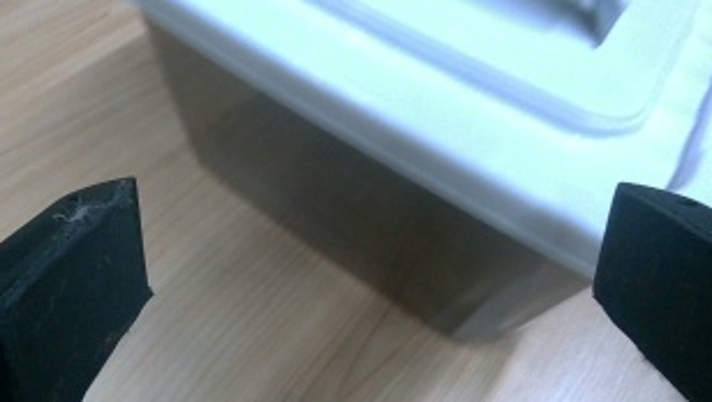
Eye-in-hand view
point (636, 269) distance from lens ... 85 mm.
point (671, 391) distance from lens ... 236 mm.
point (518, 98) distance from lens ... 155 mm.
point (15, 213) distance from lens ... 244 mm.
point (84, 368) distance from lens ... 70 mm.
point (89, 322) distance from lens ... 70 mm.
